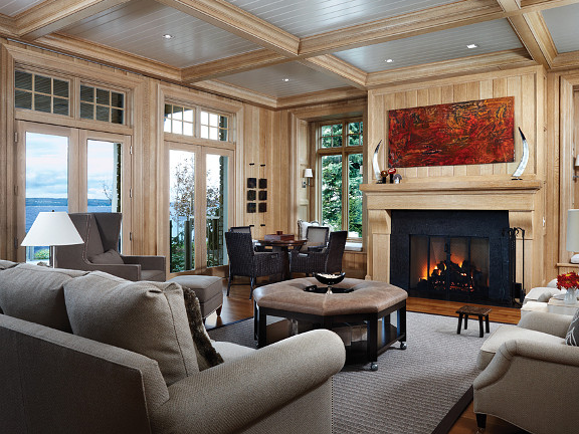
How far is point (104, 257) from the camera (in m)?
5.086
